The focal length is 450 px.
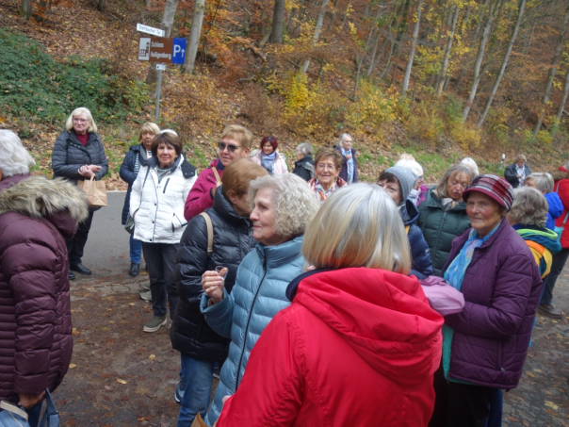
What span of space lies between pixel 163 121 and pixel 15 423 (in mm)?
13330

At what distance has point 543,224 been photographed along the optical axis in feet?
12.6

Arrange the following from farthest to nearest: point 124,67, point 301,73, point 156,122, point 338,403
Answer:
point 301,73
point 124,67
point 156,122
point 338,403

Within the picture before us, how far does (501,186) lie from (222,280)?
192 cm

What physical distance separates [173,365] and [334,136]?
17137 millimetres

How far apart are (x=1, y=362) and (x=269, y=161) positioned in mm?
6631

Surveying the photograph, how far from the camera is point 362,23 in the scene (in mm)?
27193

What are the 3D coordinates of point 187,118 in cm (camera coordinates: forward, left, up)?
(1508, 324, 319)

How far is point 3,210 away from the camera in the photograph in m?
2.51

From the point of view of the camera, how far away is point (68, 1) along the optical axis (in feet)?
62.1

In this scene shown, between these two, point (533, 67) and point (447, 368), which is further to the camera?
point (533, 67)

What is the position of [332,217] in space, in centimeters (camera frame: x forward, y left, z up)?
(163, -17, -1)

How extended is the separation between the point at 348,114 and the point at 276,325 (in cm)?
2061

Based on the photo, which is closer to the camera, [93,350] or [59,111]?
[93,350]

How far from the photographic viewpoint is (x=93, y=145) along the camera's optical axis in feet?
21.3

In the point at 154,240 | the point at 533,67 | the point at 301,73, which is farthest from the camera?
the point at 533,67

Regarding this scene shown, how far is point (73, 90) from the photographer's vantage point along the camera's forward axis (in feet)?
46.6

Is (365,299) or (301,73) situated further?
(301,73)

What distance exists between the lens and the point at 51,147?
11.7 meters

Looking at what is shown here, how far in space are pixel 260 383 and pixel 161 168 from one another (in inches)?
156

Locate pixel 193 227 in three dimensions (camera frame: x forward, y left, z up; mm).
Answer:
(3033, 613, -95)

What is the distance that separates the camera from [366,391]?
140 centimetres

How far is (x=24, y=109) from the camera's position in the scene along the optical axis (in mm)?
12376
